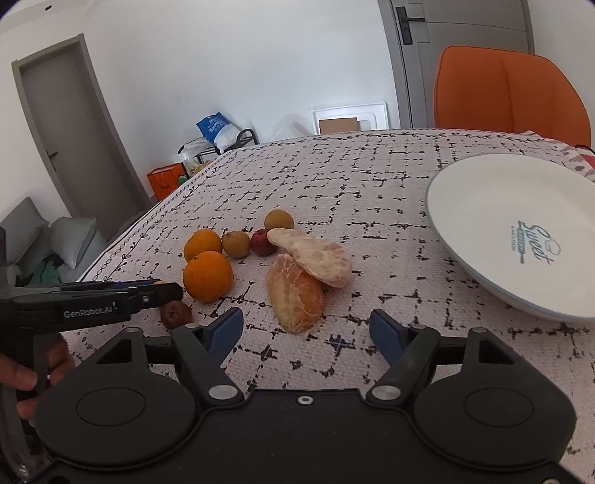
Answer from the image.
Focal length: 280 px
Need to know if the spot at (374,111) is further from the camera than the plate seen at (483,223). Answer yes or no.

Yes

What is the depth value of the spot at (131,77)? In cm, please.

That's 178.6 centimetres.

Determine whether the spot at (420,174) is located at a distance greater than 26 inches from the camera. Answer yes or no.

No

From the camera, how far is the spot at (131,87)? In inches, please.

Depth: 73.3 inches.

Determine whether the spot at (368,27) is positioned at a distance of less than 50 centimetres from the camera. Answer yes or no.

No

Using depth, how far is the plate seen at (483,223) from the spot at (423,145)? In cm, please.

Looks like 19.8 centimetres.

